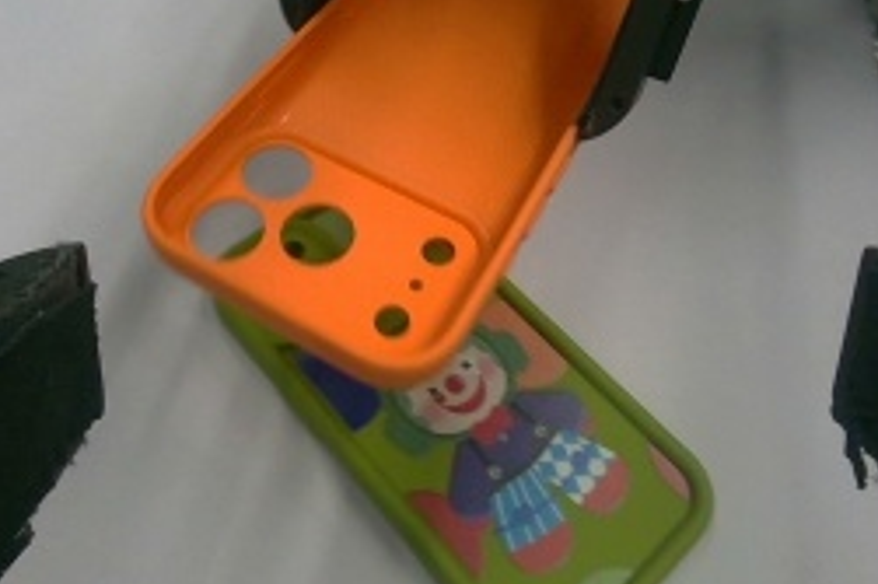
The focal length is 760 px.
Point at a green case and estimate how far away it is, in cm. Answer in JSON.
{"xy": [540, 491], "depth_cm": 20.5}
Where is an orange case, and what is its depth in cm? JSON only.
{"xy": [397, 138], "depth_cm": 18.8}
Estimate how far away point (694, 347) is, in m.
0.246
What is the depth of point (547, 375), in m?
0.224
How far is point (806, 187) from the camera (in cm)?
28.8
